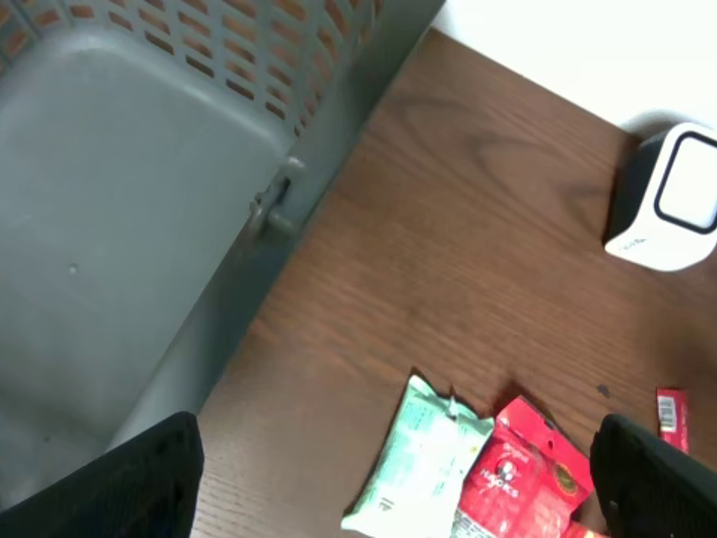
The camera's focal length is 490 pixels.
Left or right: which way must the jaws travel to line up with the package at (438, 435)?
Right.
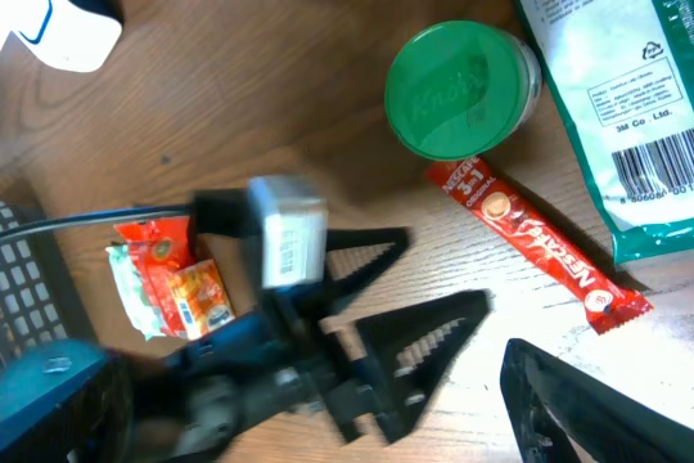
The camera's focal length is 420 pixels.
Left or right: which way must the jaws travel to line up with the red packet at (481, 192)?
Right.
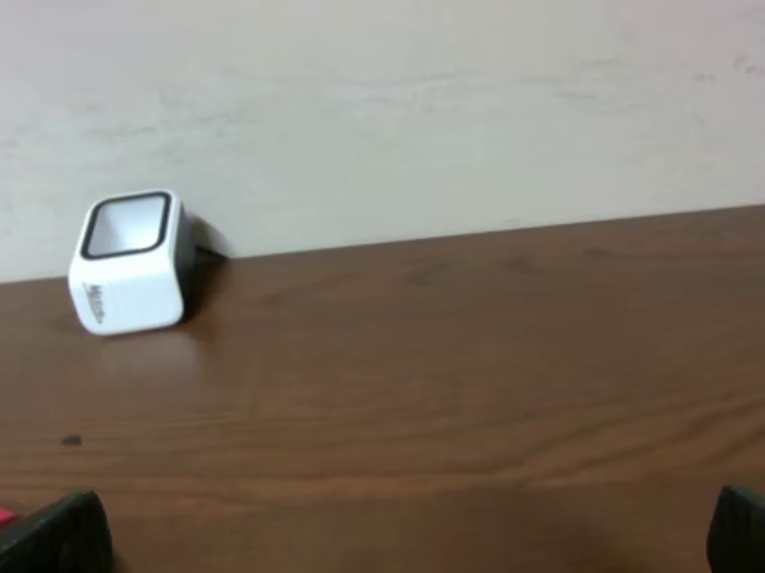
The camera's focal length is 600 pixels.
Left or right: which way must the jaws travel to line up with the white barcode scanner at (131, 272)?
Left.
